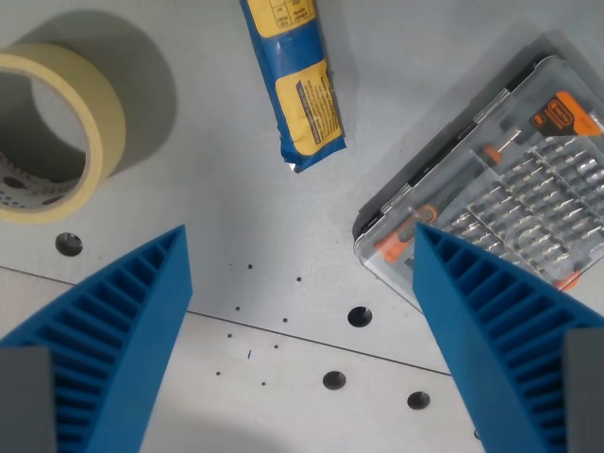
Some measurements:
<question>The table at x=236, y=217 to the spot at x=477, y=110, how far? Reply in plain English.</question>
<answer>Taking depth into account, the table at x=236, y=217 and the spot at x=477, y=110 are 17.0 cm apart.</answer>
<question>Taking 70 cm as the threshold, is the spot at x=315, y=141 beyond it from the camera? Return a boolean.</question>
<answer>False</answer>
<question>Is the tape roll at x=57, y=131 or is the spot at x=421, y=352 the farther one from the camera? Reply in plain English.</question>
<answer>Of the two, the tape roll at x=57, y=131 and the spot at x=421, y=352, the farther is the spot at x=421, y=352.</answer>
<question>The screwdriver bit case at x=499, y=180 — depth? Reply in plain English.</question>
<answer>The photo places the screwdriver bit case at x=499, y=180 at a depth of 35.9 cm.</answer>
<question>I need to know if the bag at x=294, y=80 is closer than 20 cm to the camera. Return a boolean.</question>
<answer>False</answer>
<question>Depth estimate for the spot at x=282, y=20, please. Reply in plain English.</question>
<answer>The spot at x=282, y=20 appears at a camera distance of 30.6 cm.</answer>
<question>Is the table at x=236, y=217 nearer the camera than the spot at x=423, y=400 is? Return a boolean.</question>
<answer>True</answer>
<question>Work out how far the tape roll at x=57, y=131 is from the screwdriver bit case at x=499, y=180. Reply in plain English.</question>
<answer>The segment joining the tape roll at x=57, y=131 and the screwdriver bit case at x=499, y=180 has a length of 27.8 cm.</answer>
